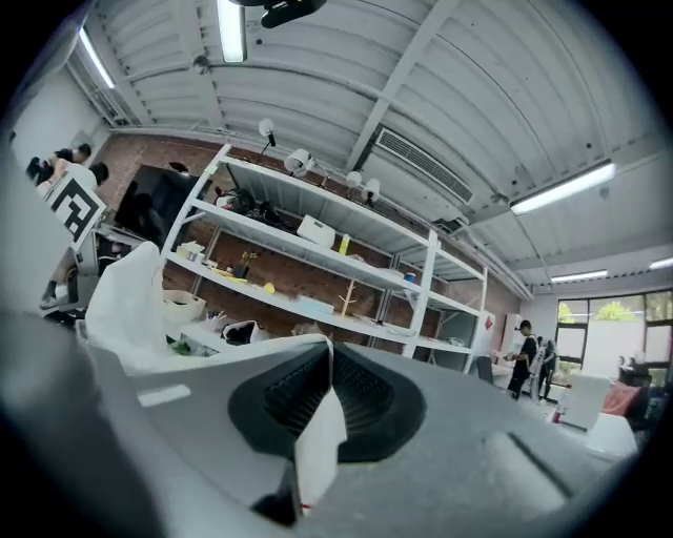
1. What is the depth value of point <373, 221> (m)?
1.26 m
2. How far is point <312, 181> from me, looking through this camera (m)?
1.87 m
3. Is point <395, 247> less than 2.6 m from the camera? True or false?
true
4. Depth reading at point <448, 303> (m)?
1.24 m
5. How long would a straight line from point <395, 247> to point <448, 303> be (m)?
0.76 m
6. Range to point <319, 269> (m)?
1.66 m
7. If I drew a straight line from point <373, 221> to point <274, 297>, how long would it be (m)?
0.95 m
